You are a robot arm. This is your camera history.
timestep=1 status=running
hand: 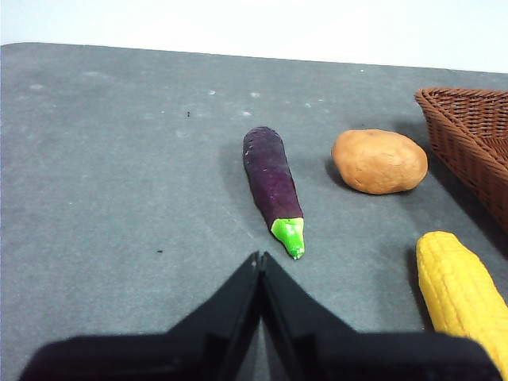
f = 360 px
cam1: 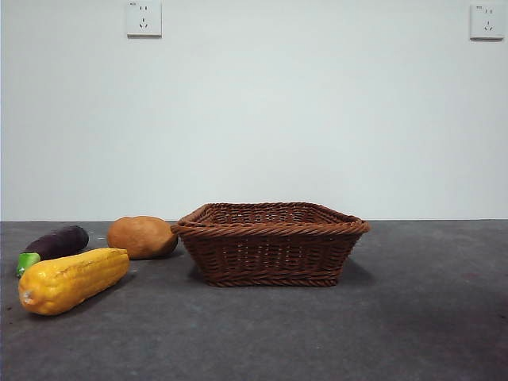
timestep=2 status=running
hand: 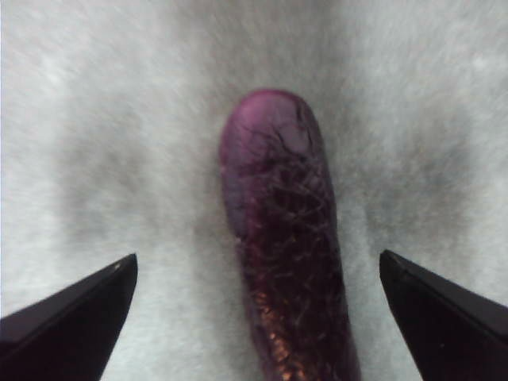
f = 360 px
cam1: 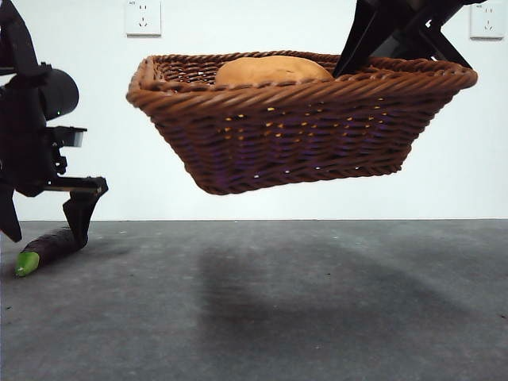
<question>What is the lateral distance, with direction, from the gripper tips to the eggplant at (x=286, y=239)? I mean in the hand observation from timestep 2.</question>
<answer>Right by 1 centimetre.</answer>
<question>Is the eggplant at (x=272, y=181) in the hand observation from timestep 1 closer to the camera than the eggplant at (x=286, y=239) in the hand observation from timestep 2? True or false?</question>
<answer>False.</answer>
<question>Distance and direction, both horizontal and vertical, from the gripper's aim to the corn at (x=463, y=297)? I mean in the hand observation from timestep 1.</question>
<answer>Right by 12 centimetres and down by 6 centimetres.</answer>
